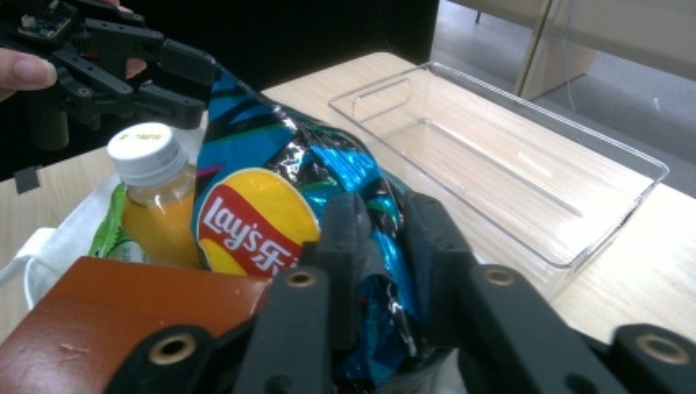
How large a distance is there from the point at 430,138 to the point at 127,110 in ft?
1.049

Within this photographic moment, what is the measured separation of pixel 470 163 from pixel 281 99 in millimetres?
279

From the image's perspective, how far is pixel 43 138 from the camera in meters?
0.266

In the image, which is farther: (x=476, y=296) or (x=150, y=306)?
(x=150, y=306)

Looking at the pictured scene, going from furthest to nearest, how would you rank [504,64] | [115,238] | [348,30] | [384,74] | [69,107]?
1. [504,64]
2. [348,30]
3. [384,74]
4. [69,107]
5. [115,238]

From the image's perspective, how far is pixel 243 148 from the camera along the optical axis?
0.410 ft

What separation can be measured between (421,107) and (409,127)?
0.169 feet

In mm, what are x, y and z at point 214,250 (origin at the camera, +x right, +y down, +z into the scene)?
(-47, 18, 125)

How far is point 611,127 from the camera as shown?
1.521 m

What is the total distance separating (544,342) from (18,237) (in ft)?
1.491

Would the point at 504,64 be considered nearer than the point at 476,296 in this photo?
No

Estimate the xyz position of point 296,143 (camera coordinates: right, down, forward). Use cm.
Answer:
(-1.6, -1.7, 11.4)

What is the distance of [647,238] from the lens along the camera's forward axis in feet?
1.046

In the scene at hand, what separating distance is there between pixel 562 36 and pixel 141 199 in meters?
1.656

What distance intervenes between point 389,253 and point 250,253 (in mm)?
49

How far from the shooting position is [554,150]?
41.3cm

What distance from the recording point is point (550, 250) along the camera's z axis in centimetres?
31.4

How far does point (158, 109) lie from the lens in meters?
0.234

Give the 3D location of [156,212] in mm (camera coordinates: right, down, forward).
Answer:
(-93, 7, 174)

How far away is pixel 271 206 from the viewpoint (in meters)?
0.113

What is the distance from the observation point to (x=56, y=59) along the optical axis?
214mm

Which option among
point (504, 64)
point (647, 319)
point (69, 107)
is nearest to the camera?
point (69, 107)

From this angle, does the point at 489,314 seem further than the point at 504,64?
No
